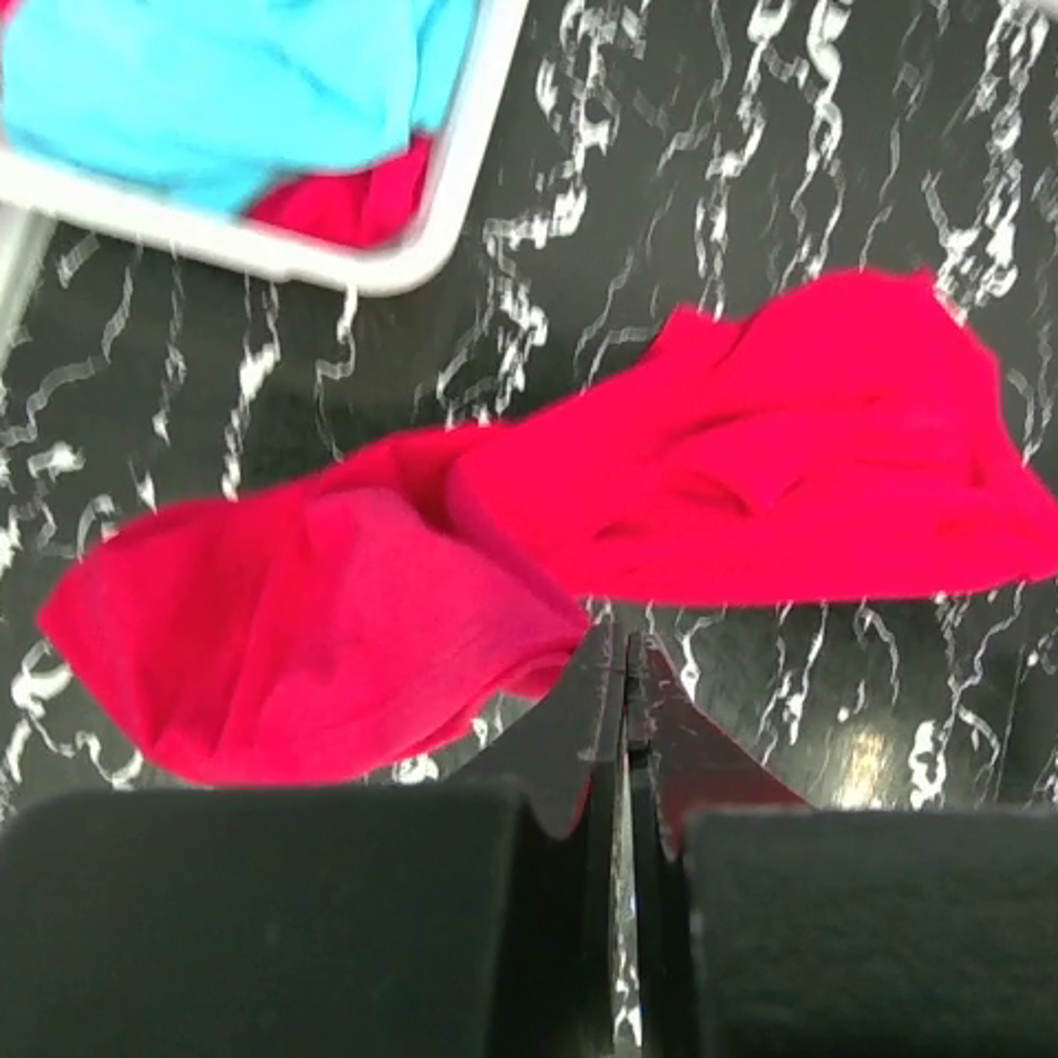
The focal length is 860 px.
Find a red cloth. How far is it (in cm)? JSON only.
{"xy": [316, 629], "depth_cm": 40.6}
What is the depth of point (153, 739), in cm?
40.1
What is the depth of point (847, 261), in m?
0.535
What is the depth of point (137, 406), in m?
0.426
